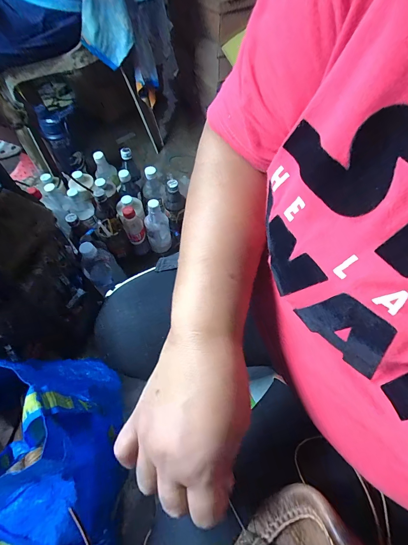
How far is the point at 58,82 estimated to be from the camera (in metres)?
1.201

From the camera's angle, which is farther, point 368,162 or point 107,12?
point 107,12

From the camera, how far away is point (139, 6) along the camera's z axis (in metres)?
0.719

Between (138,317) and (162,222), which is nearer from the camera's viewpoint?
(138,317)

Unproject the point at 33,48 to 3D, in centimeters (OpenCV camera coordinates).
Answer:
(-40.3, -52.9, 67.1)

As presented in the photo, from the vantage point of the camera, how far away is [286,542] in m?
0.205

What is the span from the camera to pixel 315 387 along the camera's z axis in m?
0.233

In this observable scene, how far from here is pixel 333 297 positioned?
0.148 metres

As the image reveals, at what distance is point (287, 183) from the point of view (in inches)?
6.40

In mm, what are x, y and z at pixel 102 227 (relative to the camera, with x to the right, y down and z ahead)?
(-270, -120, 754)

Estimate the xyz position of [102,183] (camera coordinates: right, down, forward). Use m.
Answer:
(-0.292, -0.256, 0.817)

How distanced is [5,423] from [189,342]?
20.82 inches

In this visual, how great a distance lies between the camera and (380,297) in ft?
0.437

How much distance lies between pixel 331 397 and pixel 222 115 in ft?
0.782

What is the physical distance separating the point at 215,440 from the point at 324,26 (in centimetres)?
23.5

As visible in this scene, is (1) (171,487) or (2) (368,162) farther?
(1) (171,487)

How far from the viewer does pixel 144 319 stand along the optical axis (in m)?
0.348

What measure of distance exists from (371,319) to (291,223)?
0.211 feet

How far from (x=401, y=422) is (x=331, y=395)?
58 mm

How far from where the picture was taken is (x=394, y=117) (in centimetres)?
11.9

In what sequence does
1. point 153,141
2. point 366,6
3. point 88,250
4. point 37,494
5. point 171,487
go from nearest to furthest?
point 366,6 < point 171,487 < point 37,494 < point 88,250 < point 153,141

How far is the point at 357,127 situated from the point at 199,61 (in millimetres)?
1033

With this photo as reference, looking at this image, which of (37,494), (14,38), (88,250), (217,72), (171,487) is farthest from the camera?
(217,72)
